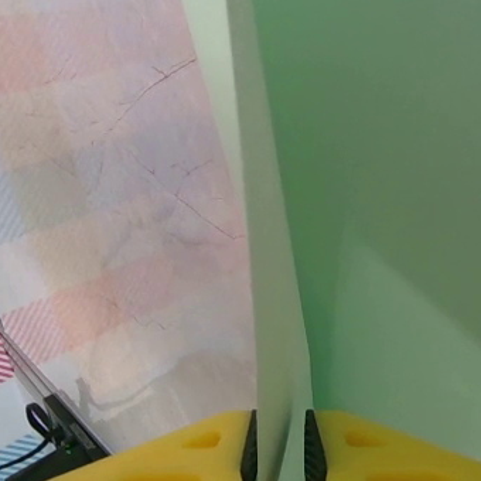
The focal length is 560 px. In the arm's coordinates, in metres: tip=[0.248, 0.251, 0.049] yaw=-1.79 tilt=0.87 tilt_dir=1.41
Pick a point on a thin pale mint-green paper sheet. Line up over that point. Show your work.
Thin pale mint-green paper sheet: at (429, 55)
Where the gripper would land: (420, 341)
Error right in the picture ~ -0.006 m
Error up in the picture ~ 0.056 m
Picture right, in the arm's axes = (cos(yaw), sin(yaw)) = (cos(-1.79), sin(-1.79)) = (-0.217, -0.976)
Picture up, in the arm's axes = (-sin(yaw), cos(yaw)) = (0.976, -0.217)
Move = error right * picture right + error up * picture up = -0.006 * (-0.217, -0.976) + 0.056 * (0.976, -0.217) = (0.056, -0.006) m
Target = tip + move = (0.248, 0.251) + (0.056, -0.006) = (0.304, 0.245) m
Length of the move = sqrt(0.056**2 + (-0.006)**2) = 0.056 m
Already lined up (within 0.02 m)? 0.056 >= 0.02, so no
